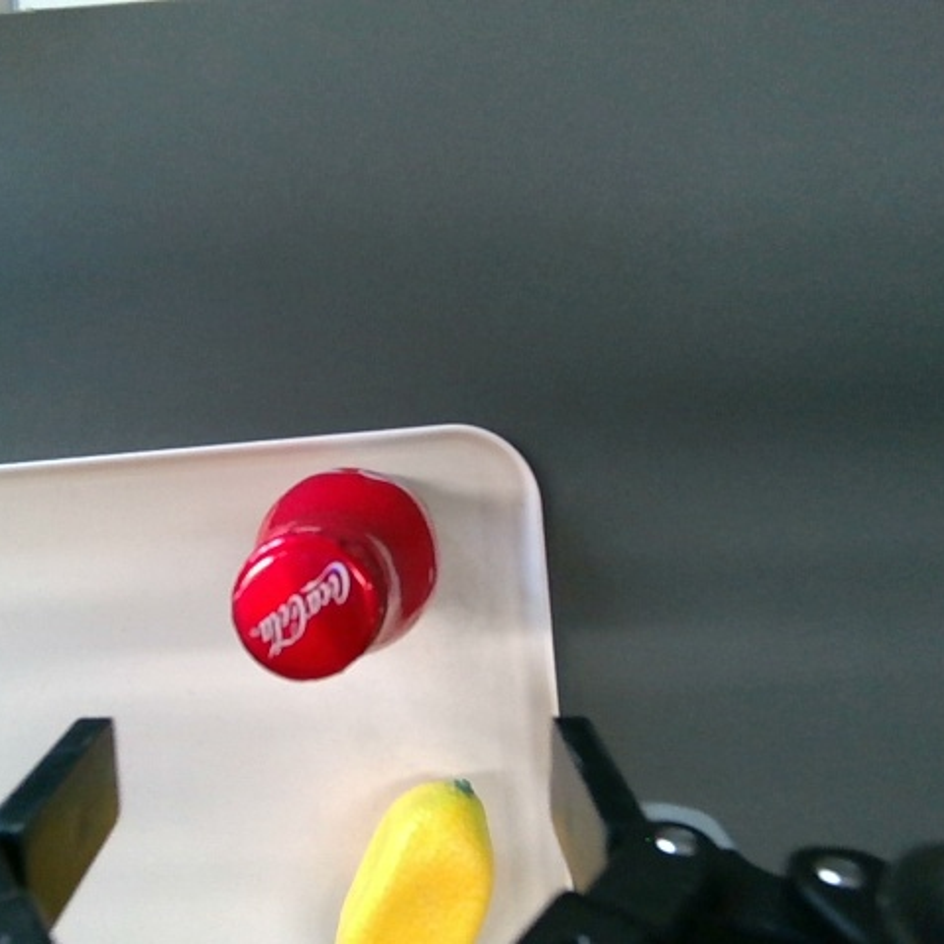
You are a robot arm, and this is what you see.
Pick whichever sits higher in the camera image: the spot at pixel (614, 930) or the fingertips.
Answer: The fingertips
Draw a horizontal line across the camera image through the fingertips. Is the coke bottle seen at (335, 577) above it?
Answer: Yep
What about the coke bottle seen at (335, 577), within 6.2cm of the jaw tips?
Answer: Yep
